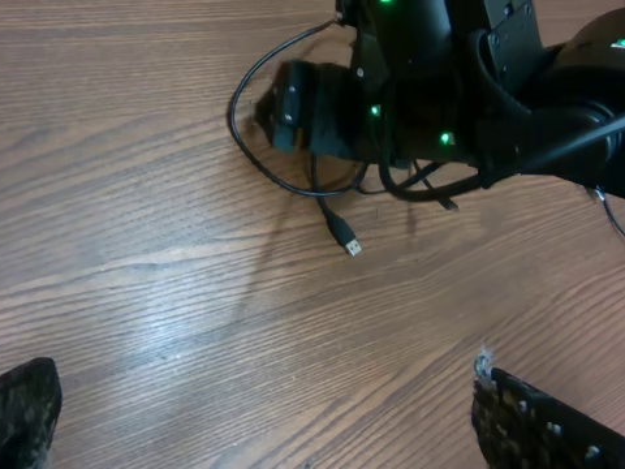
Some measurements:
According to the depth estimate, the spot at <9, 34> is 12.8 inches from the camera.
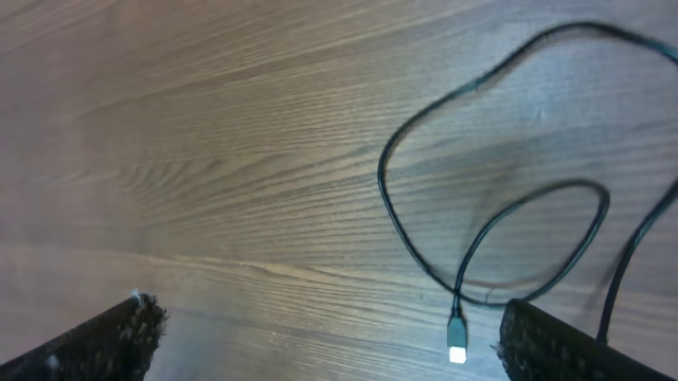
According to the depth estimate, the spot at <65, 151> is 20.7 inches from the camera.
